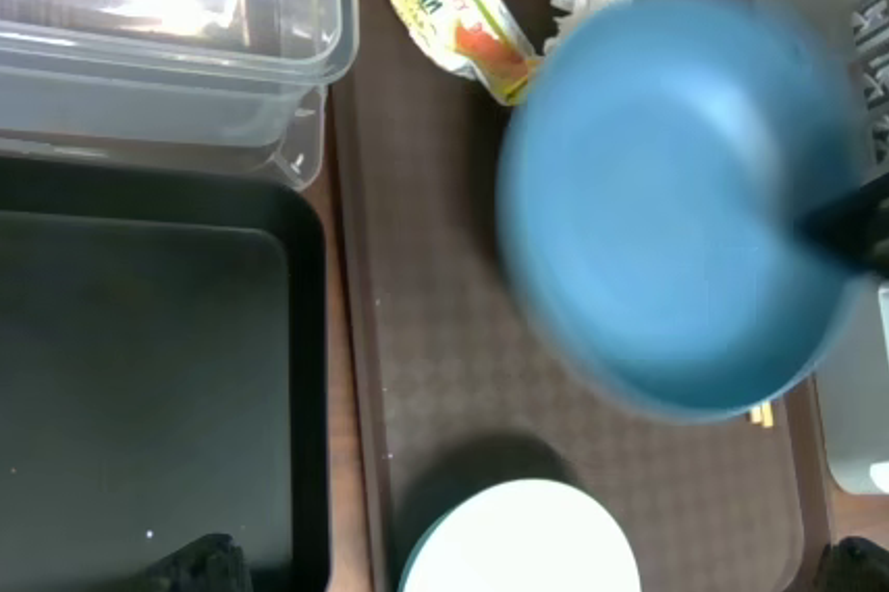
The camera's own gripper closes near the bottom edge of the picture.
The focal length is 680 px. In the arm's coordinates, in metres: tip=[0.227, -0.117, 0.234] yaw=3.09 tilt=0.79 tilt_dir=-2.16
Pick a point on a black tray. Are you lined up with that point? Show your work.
Black tray: pixel (96, 296)
Where the gripper would land if lowered vertically: (283, 502)
Error right in the picture ≈ -0.081 m
Error up in the picture ≈ 0.084 m
Picture right, in the arm's axes = (cos(yaw), sin(yaw)) = (cos(3.09), sin(3.09)) = (-0.999, 0.052)
Picture up, in the arm's axes = (-sin(yaw), cos(yaw)) = (-0.052, -0.999)
Move = error right × picture right + error up × picture up = -0.081 × (-0.999, 0.052) + 0.084 × (-0.052, -0.999) = (0.077, -0.088) m
Goal = tip + move = (0.227, -0.117) + (0.077, -0.088) = (0.304, -0.205) m
Length of the move = √(0.077² + (-0.088)²) = 0.117 m
Lined up (within 0.02 m)? 0.117 ≥ 0.02, so no
